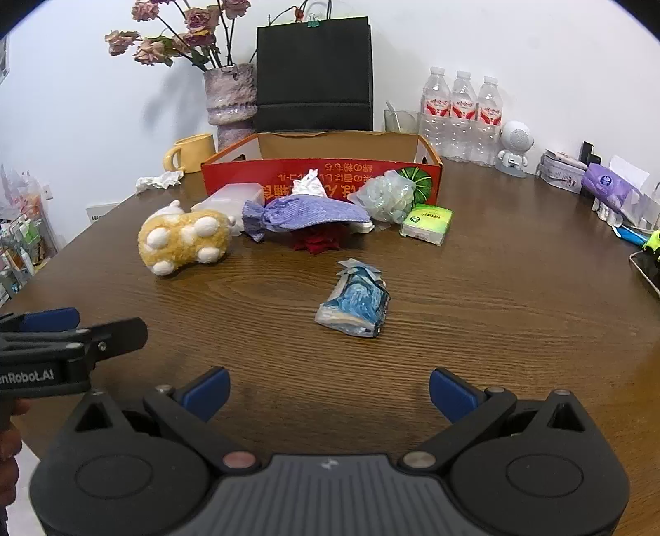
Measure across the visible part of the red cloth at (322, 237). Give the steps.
Real size ≈ 6.0 cm
Edges: (293, 245), (348, 232)
Apparent size = sqrt((348 - 293)^2 + (245 - 232)^2) = 57 px
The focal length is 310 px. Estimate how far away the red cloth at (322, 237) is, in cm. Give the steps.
Distance from the camera = focal length * real size / apparent size = 310 * 6.0 / 57 = 32.6 cm
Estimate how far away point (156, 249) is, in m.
0.27
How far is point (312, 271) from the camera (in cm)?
29.6
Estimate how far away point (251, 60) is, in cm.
59.8
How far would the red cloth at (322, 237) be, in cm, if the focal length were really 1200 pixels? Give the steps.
Distance from the camera = focal length * real size / apparent size = 1200 * 6.0 / 57 = 126.3 cm
